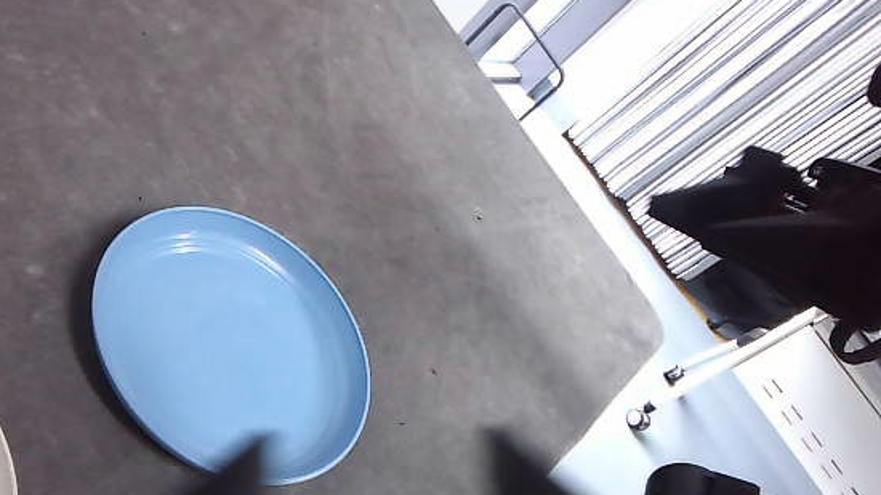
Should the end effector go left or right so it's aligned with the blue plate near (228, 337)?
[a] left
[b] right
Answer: a
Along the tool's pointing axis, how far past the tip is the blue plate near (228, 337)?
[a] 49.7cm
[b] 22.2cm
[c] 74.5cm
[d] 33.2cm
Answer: d
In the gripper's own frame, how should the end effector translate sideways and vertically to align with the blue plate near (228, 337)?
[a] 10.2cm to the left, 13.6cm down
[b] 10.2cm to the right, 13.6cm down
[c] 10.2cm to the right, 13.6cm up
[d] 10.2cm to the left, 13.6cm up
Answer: a
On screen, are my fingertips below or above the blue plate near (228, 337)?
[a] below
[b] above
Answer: a
